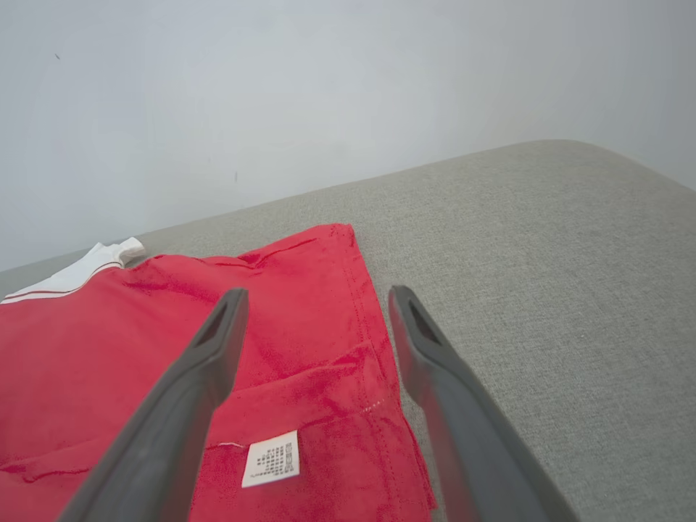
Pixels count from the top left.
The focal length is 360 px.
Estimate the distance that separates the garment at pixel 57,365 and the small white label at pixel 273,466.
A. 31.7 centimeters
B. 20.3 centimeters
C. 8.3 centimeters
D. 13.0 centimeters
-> B
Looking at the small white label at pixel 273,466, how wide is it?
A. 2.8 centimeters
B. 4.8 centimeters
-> A
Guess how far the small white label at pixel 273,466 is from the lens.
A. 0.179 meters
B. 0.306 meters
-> A
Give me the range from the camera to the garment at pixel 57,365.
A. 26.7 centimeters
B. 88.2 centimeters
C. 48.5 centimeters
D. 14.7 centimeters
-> A
